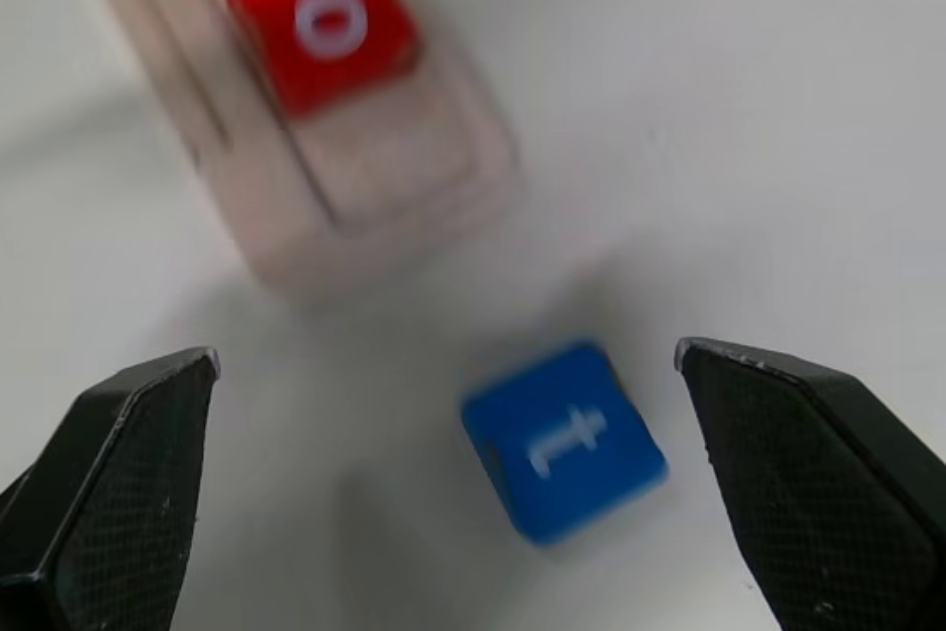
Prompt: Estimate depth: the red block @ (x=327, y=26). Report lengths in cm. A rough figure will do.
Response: Somewhere near 14 cm.

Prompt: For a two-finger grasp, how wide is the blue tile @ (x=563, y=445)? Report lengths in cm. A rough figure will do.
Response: My estimate is 3 cm.

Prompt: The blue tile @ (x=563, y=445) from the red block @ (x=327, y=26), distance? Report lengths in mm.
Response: Around 97 mm.

